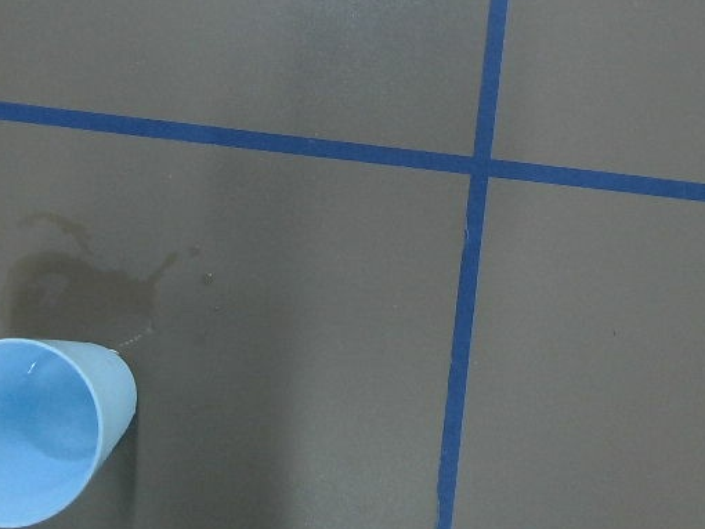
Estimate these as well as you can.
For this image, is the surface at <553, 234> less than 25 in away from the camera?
yes
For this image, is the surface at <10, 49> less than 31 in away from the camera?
yes
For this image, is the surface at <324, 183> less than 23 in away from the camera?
yes
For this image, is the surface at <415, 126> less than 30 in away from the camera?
yes
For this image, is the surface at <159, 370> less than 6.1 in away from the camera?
no
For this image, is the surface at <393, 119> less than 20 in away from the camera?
yes
